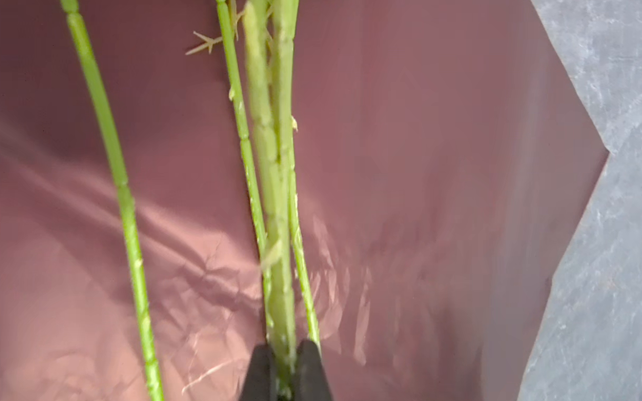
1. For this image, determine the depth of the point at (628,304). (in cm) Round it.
45 cm
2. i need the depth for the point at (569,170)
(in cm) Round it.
34 cm
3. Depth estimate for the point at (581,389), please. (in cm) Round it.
42 cm
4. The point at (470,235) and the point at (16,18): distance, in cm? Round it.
29 cm
